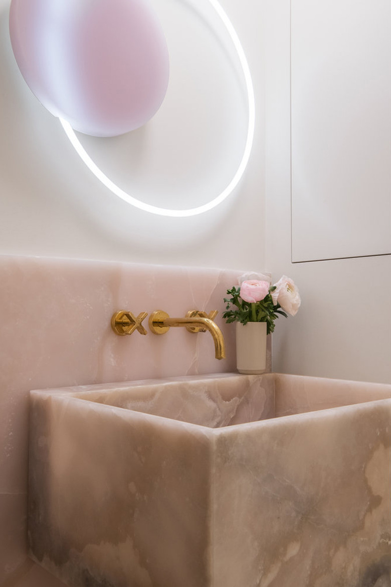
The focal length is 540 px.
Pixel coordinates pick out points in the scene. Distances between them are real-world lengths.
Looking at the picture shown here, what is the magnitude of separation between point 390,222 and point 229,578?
80 cm

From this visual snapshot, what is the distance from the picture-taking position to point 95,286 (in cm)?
104

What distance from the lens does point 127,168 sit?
1.15m

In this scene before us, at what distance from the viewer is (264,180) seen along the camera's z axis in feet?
4.78

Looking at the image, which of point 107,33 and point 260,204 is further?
point 260,204

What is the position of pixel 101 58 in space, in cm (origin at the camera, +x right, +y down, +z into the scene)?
(-18, -44, 101)

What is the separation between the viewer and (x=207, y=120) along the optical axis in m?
1.31

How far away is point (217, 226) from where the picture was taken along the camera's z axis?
132 centimetres

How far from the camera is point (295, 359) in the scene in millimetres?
1336

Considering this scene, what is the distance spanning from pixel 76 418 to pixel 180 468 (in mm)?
242

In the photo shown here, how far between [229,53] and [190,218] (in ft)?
1.50

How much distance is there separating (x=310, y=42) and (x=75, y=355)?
97 centimetres

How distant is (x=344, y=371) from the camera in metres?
1.22

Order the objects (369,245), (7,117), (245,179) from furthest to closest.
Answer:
(245,179) → (369,245) → (7,117)

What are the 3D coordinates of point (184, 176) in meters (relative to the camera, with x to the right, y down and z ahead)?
(-0.03, -0.27, 1.26)

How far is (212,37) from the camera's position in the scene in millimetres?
1323

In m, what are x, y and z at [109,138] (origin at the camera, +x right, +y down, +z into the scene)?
(-0.18, -0.32, 1.12)

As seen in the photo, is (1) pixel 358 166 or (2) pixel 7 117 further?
(1) pixel 358 166

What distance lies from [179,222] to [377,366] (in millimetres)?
539

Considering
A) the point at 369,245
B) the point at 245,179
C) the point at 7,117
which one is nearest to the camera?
the point at 7,117

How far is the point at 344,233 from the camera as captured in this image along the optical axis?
48.8 inches

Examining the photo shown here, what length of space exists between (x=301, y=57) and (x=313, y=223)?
43cm

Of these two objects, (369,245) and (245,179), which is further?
(245,179)
